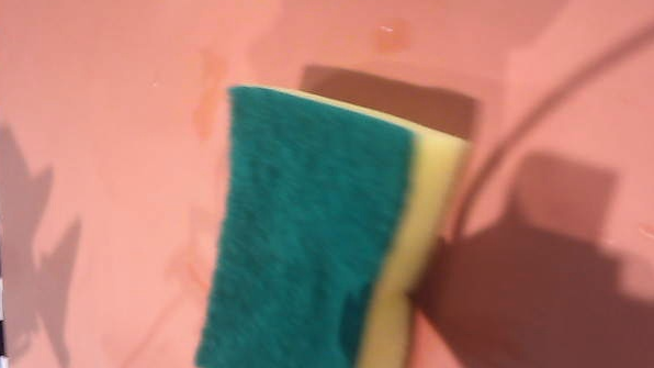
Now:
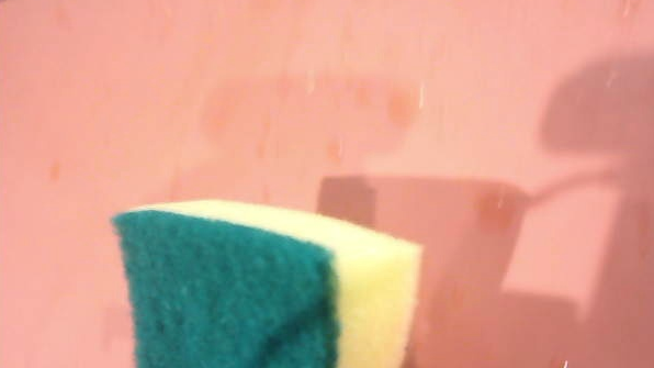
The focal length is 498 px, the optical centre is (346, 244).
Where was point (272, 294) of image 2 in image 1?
moved
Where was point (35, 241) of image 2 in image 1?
[68, 19]
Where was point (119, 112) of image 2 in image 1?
out of view
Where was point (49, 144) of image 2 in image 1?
out of view
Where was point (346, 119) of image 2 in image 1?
out of view
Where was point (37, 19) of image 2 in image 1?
out of view
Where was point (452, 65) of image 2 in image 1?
out of view
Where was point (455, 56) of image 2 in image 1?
out of view
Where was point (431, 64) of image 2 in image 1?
out of view
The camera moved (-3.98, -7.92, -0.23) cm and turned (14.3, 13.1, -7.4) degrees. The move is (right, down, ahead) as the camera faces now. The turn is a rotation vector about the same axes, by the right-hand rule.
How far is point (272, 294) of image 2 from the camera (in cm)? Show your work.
In image 1: it moved, so can't triangulate
Depth ~ 9.8 cm
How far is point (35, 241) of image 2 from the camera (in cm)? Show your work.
In image 1: (68, 19)
Lens distortion: small
Corrected for the turn = (68, 19) rotated by (-14.3, -13.1, 7.4) degrees = (-41, 91)
Parallax in y = 91 - 241 = -150 px
Pixels from centre = 91 - 244 = -153 px
Depth = (focal length * move down - pixels from centre * move ahead) / parallax = (498 * (-7.92) - (-153) * (-0.23)) / (-150) = (-3944.16 - 35.19) / (-150) = -3979.35 / (-150) = 26.5 cm
